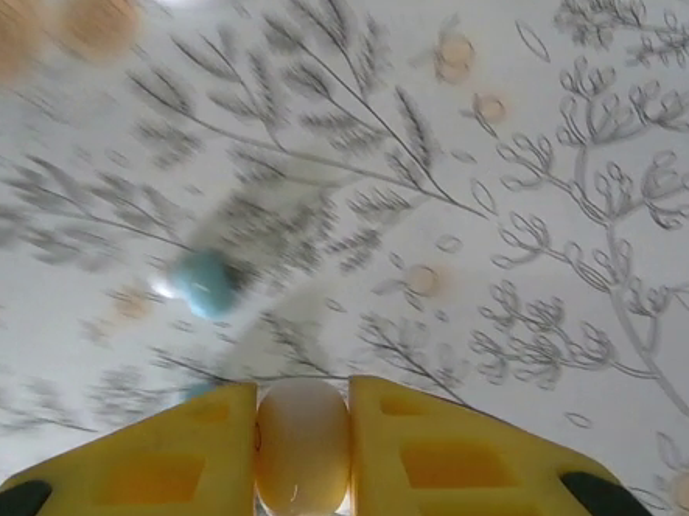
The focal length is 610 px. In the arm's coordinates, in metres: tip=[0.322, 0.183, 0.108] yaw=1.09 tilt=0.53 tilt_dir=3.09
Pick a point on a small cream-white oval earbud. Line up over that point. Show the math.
Small cream-white oval earbud: at (302, 446)
Where the gripper would land: (303, 411)
Gap right in the image ≈ 0.003 m
Gap up in the image ≈ 0.001 m
Image right, in the arm's axes = (cos(yaw), sin(yaw)) = (cos(1.09), sin(1.09)) = (0.462, 0.887)
Image up, in the arm's axes = (-sin(yaw), cos(yaw)) = (-0.887, 0.462)
Move = gap right * image right + gap up * image up = 0.003 * (0.462, 0.887) + 0.001 * (-0.887, 0.462) = (0.000, 0.003) m
Target = tip + move = (0.322, 0.183) + (0.000, 0.003) = (0.322, 0.186) m
Distance to move = sqrt(0.000^2 + 0.003^2) = 0.003 m
Lined up before moving (within 0.02 m)? 0.003 < 0.02, so yes
